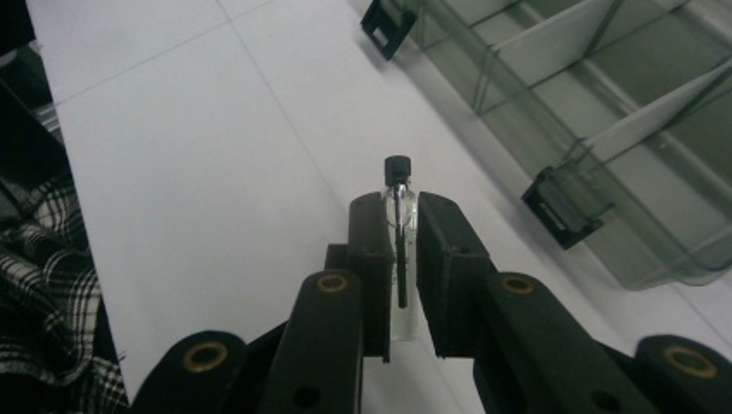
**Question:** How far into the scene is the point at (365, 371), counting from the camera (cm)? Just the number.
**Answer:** 14.0

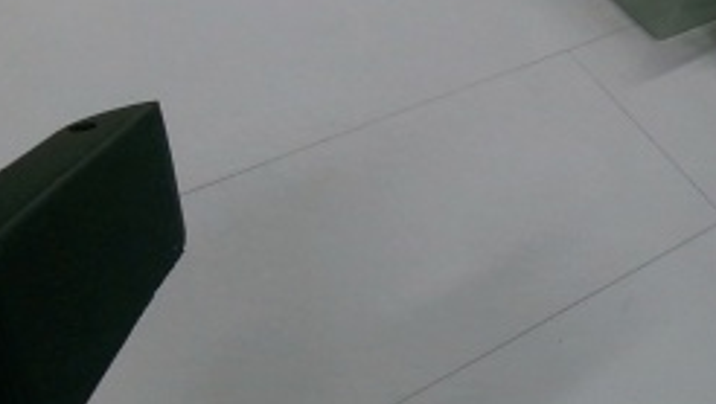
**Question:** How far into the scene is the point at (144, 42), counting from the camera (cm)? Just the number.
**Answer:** 25.2

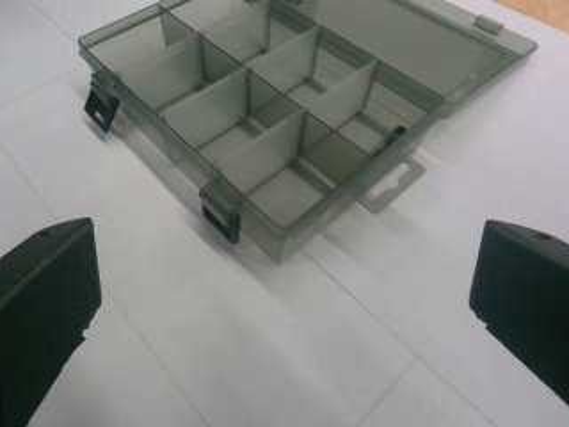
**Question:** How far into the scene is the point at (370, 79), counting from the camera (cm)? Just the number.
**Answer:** 24.7

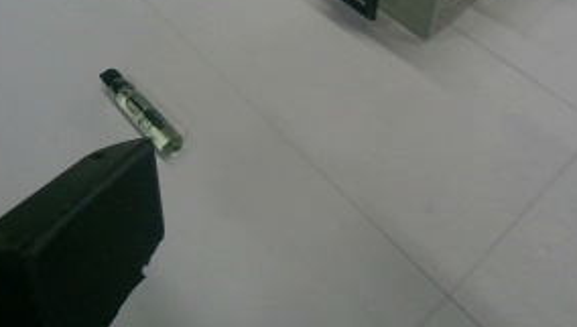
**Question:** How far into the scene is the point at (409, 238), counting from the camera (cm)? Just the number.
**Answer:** 15.6

